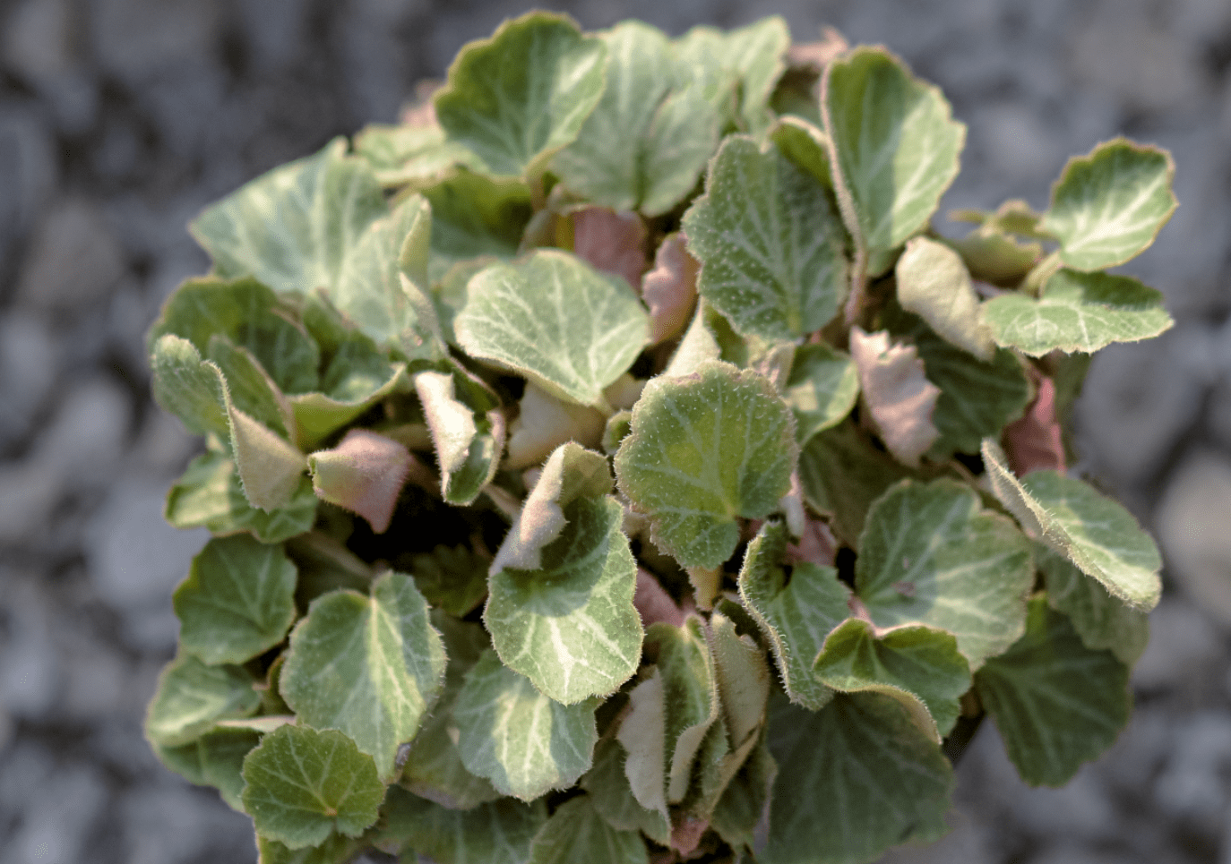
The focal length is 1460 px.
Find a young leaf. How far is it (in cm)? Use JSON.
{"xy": [888, 148], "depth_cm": 22.3}
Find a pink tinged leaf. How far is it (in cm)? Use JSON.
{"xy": [896, 394], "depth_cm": 20.7}
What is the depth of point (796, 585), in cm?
20.2
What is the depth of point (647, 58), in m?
0.24
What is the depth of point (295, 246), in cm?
24.0
